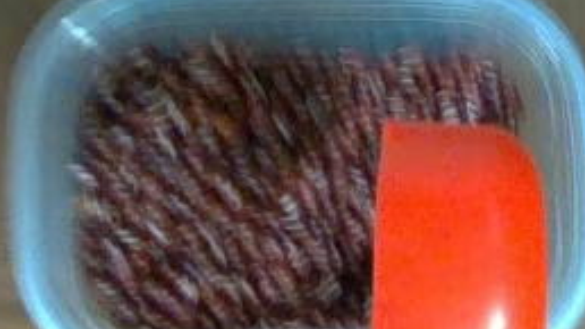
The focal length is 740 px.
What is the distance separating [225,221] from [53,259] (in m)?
0.050

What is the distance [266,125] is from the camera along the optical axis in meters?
0.233

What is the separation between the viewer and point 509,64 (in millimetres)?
226

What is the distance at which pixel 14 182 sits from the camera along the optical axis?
0.677ft

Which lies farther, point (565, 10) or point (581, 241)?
point (565, 10)

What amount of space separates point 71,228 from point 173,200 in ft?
0.097

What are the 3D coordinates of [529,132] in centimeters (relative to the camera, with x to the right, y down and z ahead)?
(7.5, -1.0, 22.8)

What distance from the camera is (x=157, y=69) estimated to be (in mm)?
231

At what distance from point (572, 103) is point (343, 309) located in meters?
0.093

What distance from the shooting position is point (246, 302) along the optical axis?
8.91 inches

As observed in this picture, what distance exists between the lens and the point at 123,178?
0.225m

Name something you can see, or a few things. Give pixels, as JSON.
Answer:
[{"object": "red scoop", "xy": [456, 273]}]

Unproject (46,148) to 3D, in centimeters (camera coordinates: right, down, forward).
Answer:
(-6.6, -0.4, 21.1)

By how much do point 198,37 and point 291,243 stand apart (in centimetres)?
6.8

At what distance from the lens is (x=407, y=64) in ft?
0.779

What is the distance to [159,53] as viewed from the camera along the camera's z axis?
23.1 cm

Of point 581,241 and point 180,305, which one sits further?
point 180,305

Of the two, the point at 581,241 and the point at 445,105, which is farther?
the point at 445,105
